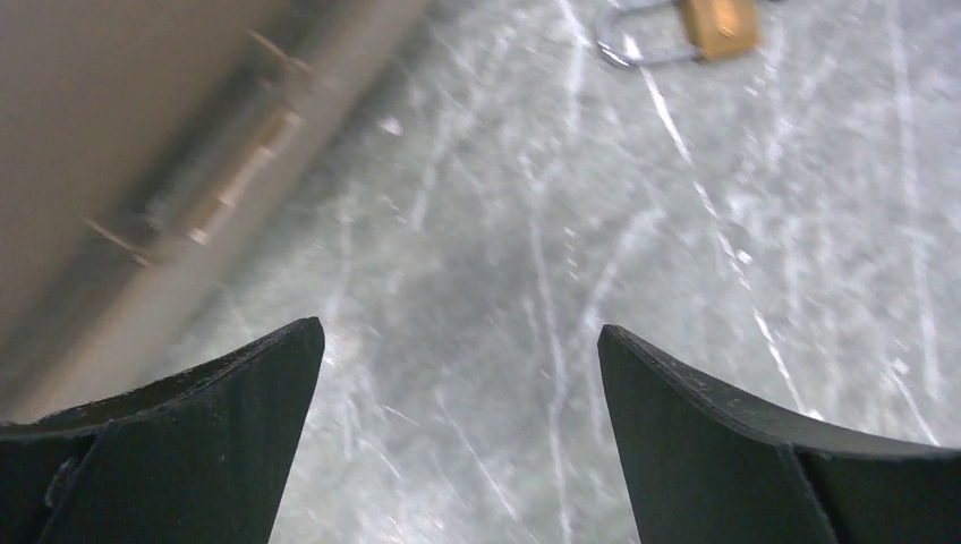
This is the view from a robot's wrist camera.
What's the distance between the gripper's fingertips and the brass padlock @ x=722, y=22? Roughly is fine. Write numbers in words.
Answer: Thirty-two centimetres.
